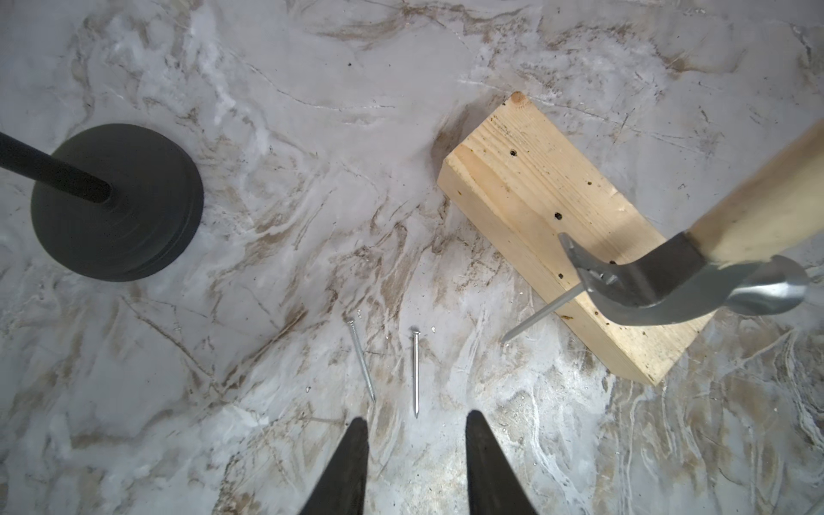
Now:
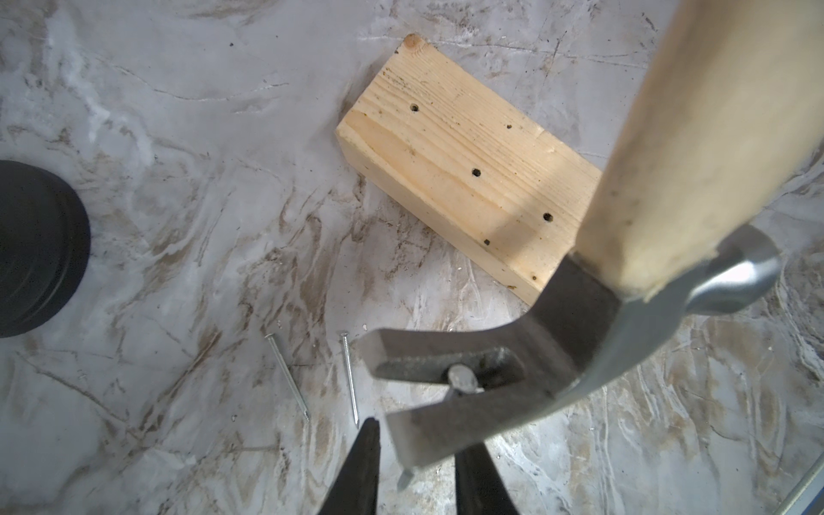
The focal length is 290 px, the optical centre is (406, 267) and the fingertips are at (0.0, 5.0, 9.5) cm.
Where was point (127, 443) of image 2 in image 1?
[209, 396]
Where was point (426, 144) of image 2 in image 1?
[519, 184]
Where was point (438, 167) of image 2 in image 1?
[527, 205]
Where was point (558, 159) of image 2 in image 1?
[626, 218]
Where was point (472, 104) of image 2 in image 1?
[561, 158]
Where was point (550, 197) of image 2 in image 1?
[617, 248]
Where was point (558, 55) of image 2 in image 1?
[625, 127]
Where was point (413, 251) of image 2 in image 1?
[484, 271]
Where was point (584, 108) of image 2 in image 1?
[642, 176]
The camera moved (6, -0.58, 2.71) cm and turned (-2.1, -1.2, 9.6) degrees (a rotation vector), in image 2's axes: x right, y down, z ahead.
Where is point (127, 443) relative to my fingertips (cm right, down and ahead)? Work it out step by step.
In image 1: (209, 396)
Lens distortion: small
Without the rotation = (209, 396) rotated by (2.1, 1.2, -9.6) degrees = (244, 411)
Shift in x = 244 - 127 = 117 px
Pixels from centre = 244 - 406 = -162 px
Depth = (focal length * move right - pixels from centre * move ahead) / shift = (290 * 6 - (-162) * 2.71) / 117 = (1740 - (-439.02)) / 117 = 2179.02 / 117 = 18.6 cm
Right of the camera ~ -18.0 cm
Down from the camera ~ 10.6 cm
From the fingertips = (right, down, depth) - fingertips = (-18.0, 10.6, 18.6) - (0.0, 5.0, 9.5) = (-18.0, 5.6, 9.1) cm
Would the fingertips close on that exact spot? no
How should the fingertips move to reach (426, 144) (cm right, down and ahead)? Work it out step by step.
In image 1: (519, 184)
Lens distortion: small
Without the rotation = (519, 184) rotated by (2.1, 1.2, -9.6) degrees = (511, 153)
Shift in x = 511 - 426 = 85 px
Pixels from centre = 511 - 406 = 105 px
Depth = (focal length * move right - pixels from centre * move ahead) / shift = (290 * 6 - 105 * 2.71) / 85 = (1740 - 284.55) / 85 = 1455.45 / 85 = 17.1 cm
Right of the camera ~ 1.2 cm
Down from the camera ~ -6.9 cm
From the fingertips = (right, down, depth) - fingertips = (1.2, -6.9, 17.1) - (0.0, 5.0, 9.5) = (1.2, -11.9, 7.6) cm
Would the fingertips close on that exact spot? no
